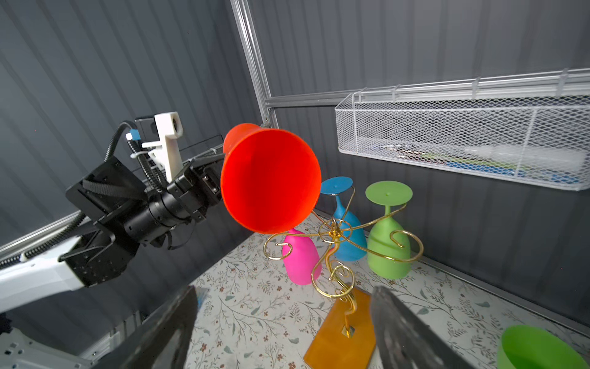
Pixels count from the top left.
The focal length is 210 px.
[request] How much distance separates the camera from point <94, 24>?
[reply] About 20.6 inches.
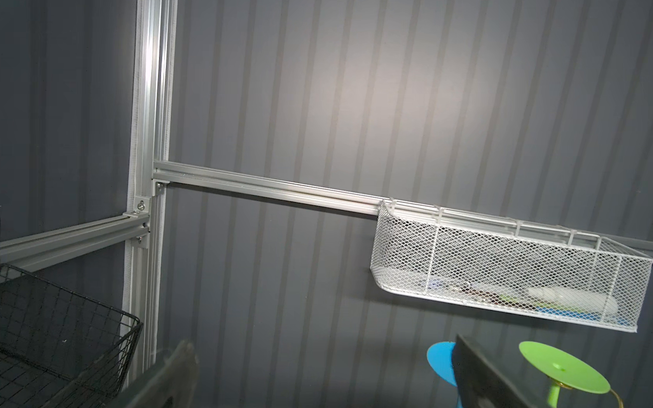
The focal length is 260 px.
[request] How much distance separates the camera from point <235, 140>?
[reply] About 19.3 inches.
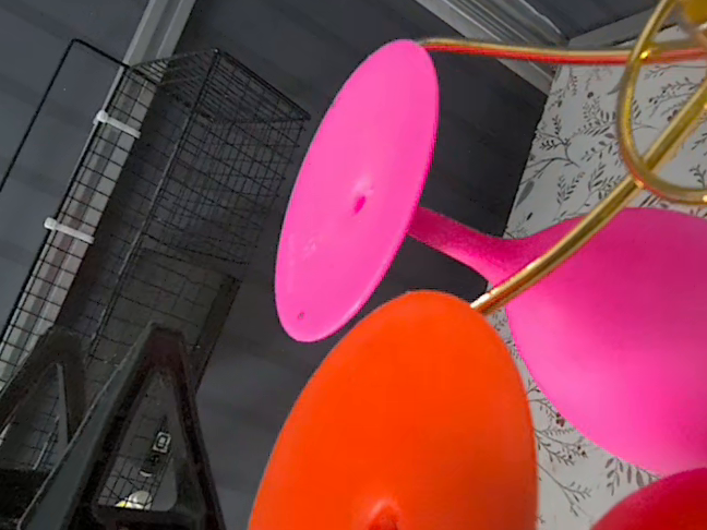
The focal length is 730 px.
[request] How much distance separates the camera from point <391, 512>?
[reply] About 4.7 inches.
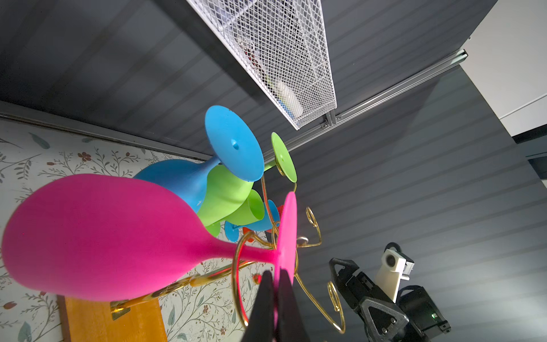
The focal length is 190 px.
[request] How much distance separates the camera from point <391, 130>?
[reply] About 30.1 inches.
